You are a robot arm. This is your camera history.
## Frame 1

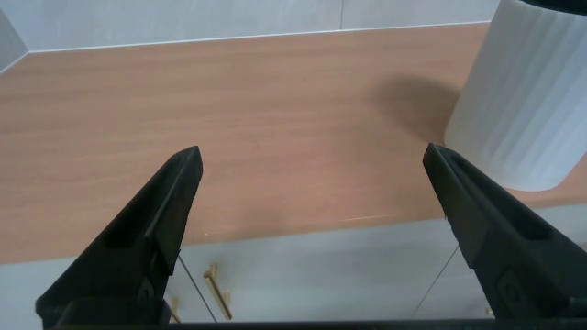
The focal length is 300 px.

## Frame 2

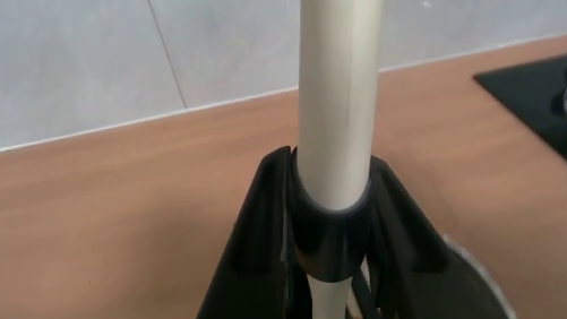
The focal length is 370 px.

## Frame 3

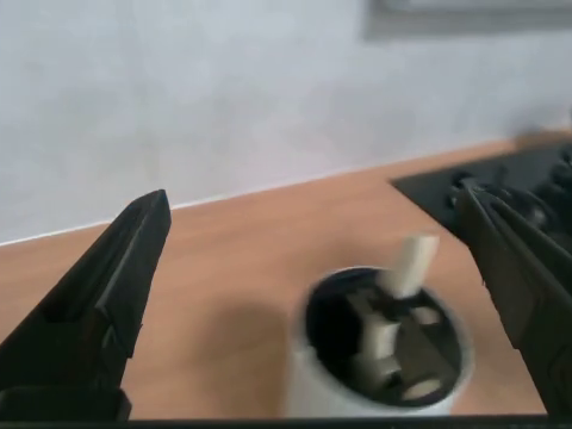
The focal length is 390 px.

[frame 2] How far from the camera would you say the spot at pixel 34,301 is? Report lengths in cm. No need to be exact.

39cm

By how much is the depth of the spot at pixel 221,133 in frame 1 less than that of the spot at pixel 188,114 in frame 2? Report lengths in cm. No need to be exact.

18cm

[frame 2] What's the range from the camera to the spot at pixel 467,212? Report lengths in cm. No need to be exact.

45cm

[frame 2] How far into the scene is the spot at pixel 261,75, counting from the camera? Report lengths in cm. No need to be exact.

63cm

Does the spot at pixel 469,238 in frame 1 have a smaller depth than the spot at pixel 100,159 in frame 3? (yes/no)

yes

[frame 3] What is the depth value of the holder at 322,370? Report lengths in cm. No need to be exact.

30cm

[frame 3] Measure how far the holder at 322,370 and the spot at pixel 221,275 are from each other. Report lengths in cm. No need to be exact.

34cm

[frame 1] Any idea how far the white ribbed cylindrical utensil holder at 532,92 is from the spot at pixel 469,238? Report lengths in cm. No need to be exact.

28cm

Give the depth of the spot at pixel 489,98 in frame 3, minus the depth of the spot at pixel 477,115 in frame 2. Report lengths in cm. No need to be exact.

44cm

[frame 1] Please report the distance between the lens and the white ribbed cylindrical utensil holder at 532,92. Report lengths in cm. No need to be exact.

29cm

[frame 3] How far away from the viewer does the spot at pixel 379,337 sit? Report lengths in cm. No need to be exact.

32cm

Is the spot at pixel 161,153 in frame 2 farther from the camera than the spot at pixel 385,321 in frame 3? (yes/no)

yes

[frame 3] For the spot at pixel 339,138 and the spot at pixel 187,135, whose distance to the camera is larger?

the spot at pixel 339,138

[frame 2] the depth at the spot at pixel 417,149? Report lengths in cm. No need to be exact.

53cm

